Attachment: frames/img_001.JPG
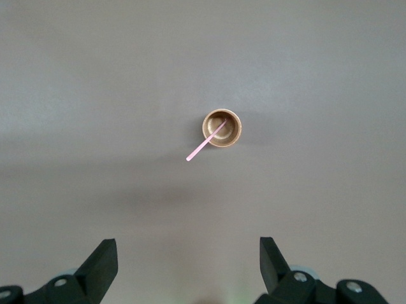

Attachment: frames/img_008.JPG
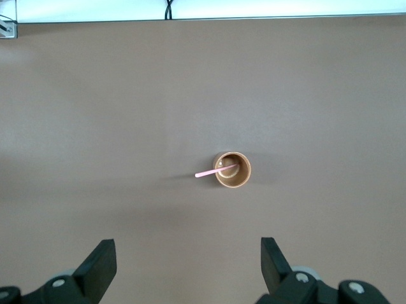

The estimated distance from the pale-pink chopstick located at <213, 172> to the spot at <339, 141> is 354mm.
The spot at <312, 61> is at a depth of 656mm.
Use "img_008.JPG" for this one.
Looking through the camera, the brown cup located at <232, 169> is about 661mm away.
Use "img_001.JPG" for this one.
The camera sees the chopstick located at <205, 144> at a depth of 600mm.
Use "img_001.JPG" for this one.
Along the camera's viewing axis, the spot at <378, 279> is 678mm out.
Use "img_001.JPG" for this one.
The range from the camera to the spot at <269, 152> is 638mm.
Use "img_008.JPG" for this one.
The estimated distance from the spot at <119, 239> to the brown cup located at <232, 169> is 370mm.
